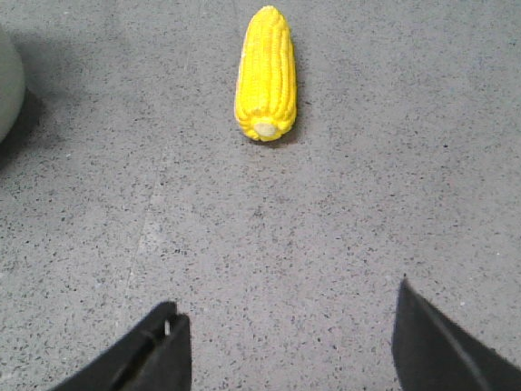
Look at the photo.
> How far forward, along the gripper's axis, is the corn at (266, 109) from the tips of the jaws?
25.9cm
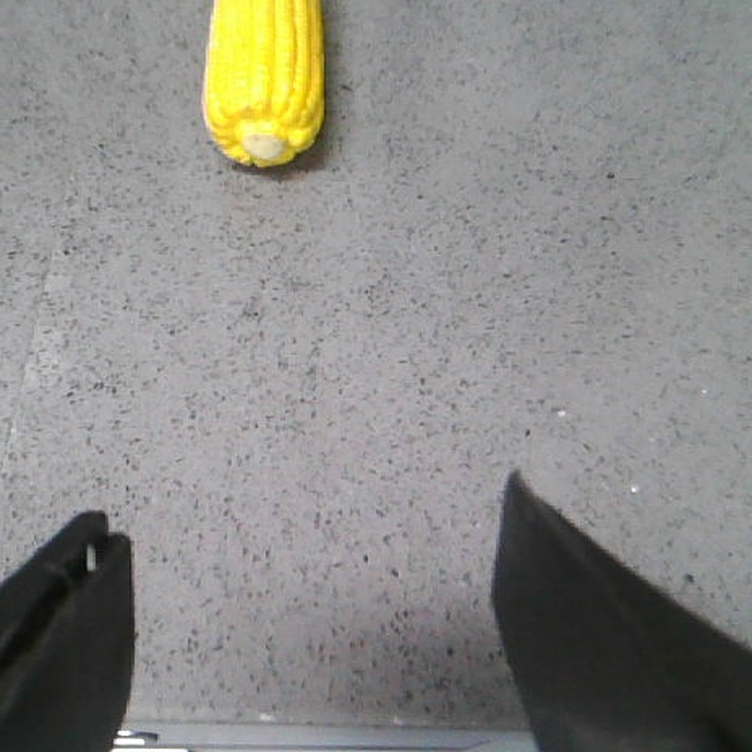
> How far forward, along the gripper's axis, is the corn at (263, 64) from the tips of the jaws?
24.9cm
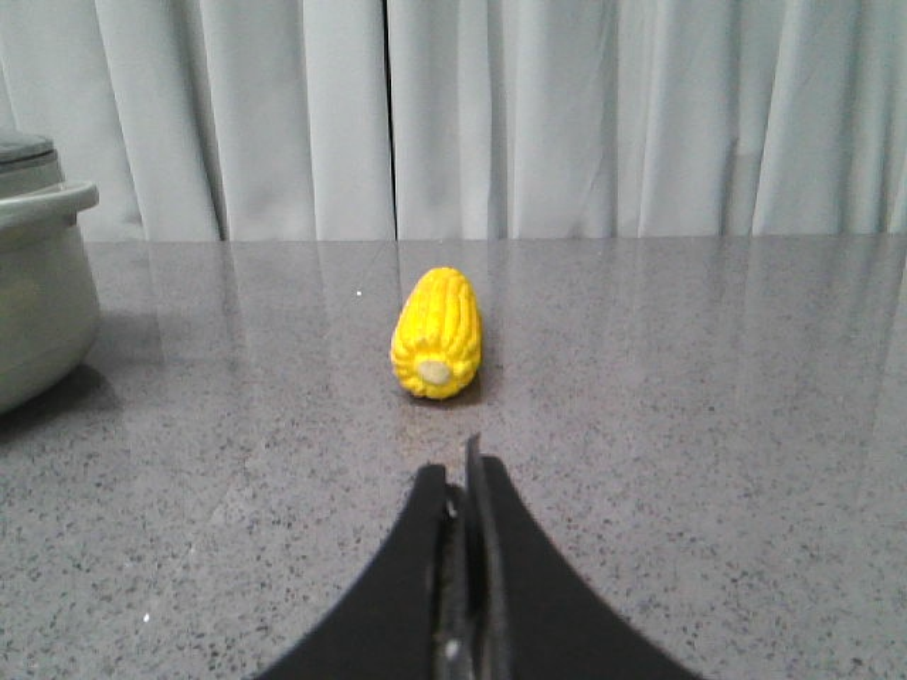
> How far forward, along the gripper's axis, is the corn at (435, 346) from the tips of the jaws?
25.1cm
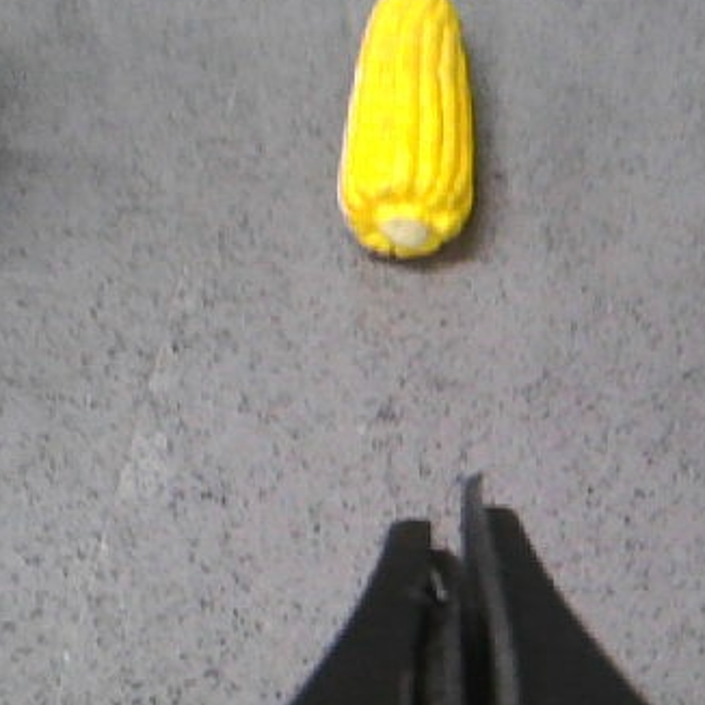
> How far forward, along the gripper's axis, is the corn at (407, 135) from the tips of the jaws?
29.7cm
